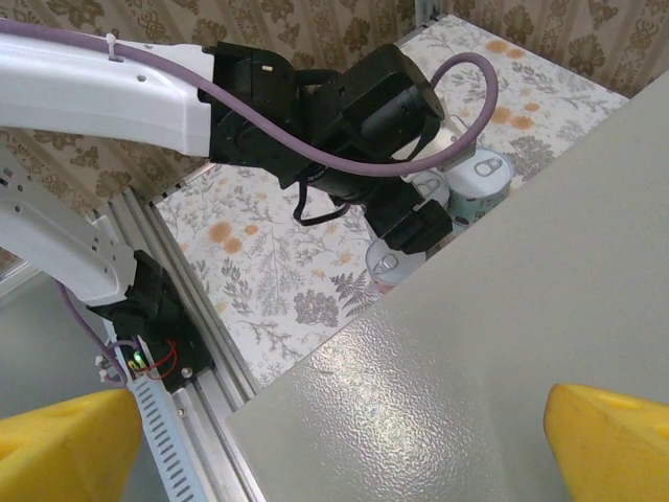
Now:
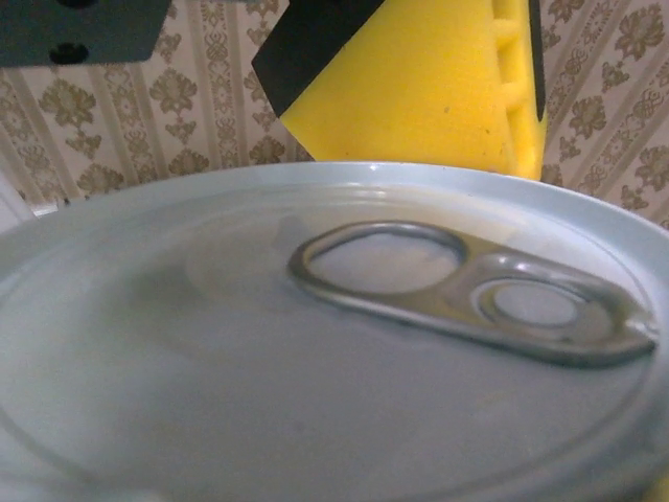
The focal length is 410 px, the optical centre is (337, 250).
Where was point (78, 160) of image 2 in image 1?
[88, 173]
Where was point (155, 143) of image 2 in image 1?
hidden
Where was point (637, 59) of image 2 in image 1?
out of view
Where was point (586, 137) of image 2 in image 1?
out of view
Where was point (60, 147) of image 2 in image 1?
[69, 169]
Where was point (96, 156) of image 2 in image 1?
[100, 164]
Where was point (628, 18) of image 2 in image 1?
out of view
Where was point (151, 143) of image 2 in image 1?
hidden
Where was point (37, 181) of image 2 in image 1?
[65, 203]
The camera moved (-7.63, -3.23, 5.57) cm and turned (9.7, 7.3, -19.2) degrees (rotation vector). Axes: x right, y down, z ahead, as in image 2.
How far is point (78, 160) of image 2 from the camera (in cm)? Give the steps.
Match in image 1: (88, 173)
Lens distortion: small
With the camera's turn undone = (88, 173) rotated by (-9.7, -7.3, 19.2) degrees = (53, 149)
Disparity in x = 53 − 78 = -25 px
Pixels from centre = 53 − 337 = -284 px
Depth = (focal length × move right − pixels from centre × move ahead) / disparity = (410 × (-7.63) − (-284) × 5.57) / (-25) = (-3128.3 − (-1581.88)) / (-25) = -1546.42 / (-25) = 61.9 cm
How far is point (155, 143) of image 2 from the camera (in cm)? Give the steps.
Match in image 1: hidden, so can't triangulate
Depth by eye ≈ 65.4 cm
